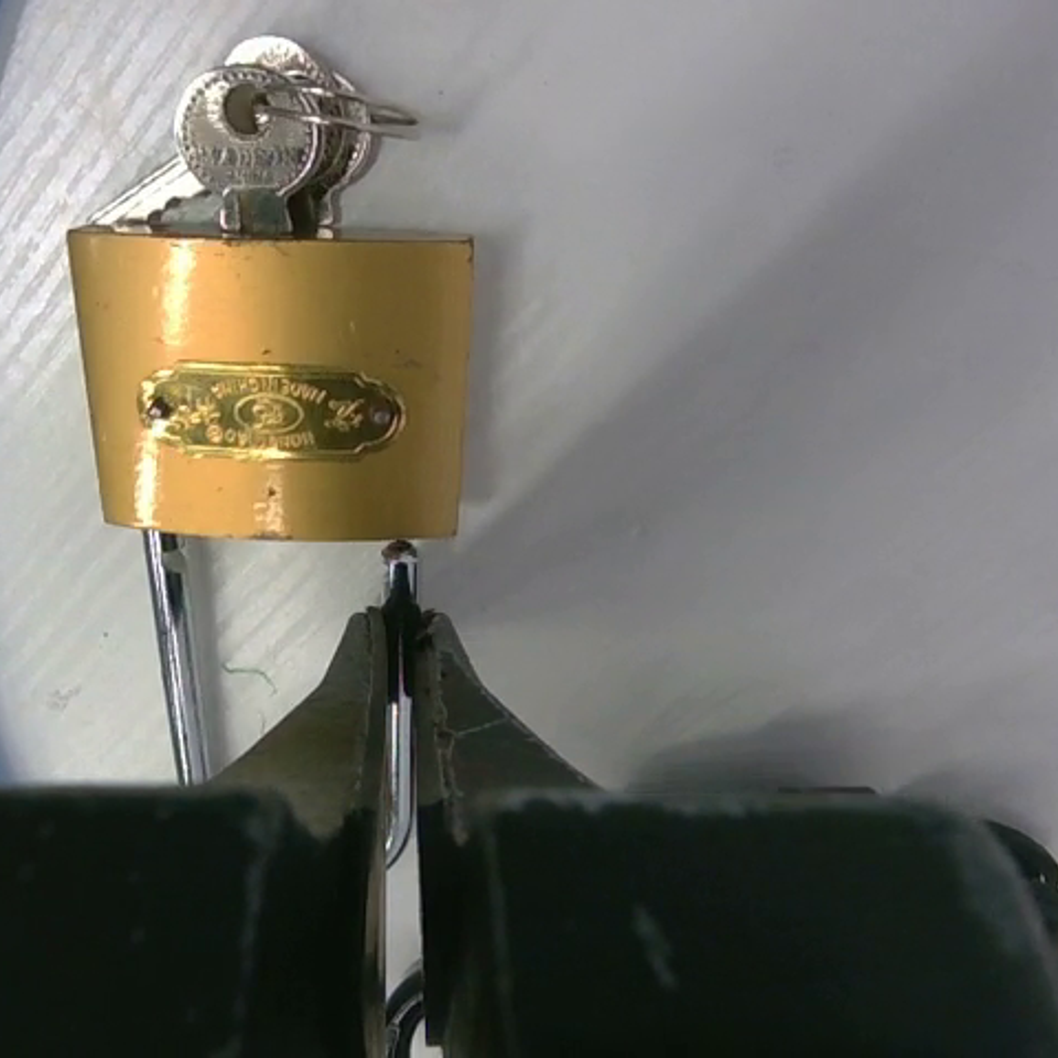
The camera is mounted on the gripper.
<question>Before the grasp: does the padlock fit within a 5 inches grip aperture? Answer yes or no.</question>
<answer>Yes</answer>
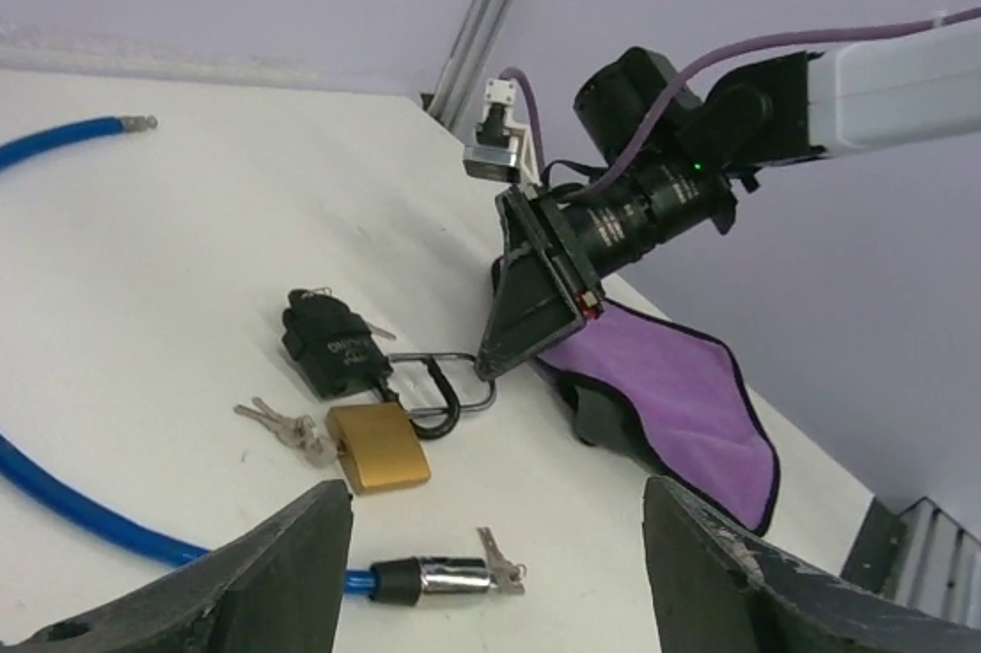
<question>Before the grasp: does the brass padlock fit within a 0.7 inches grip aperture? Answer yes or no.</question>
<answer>No</answer>
